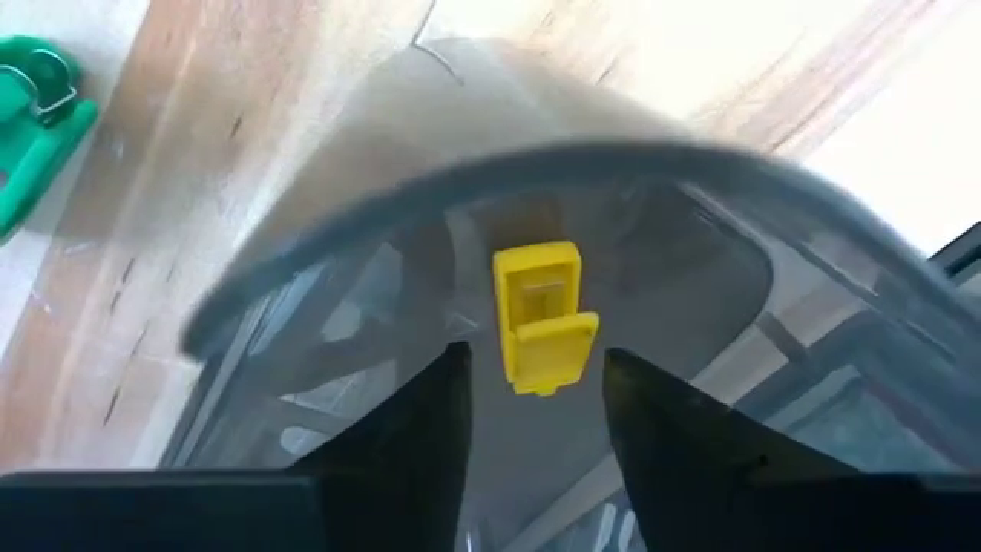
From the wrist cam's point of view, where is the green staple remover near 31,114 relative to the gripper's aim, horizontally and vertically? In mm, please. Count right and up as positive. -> (-91, 53)
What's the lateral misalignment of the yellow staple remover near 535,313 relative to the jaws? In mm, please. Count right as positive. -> -1
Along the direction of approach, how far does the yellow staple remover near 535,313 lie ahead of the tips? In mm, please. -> 7
